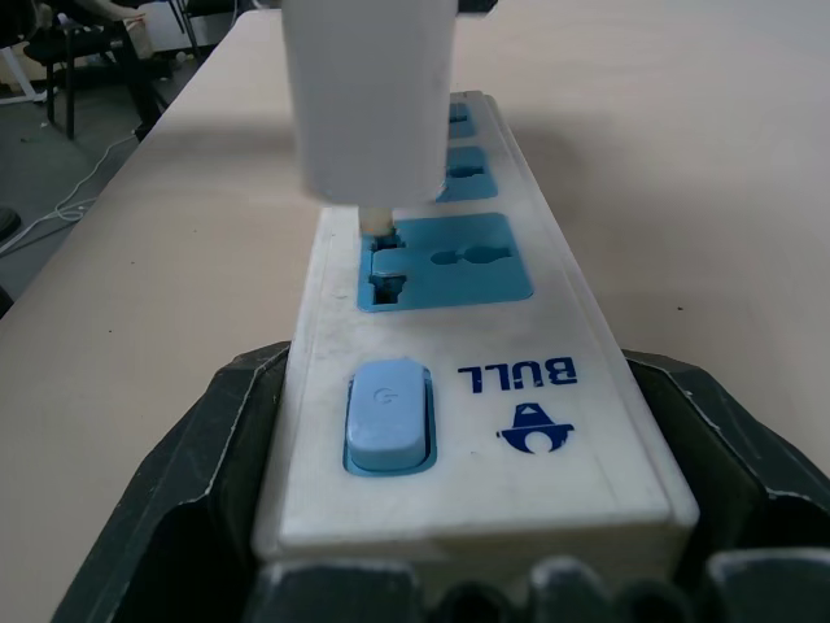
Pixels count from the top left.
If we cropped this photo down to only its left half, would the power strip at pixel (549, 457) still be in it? no
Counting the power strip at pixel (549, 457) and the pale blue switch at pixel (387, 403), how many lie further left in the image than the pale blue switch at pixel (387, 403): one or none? none
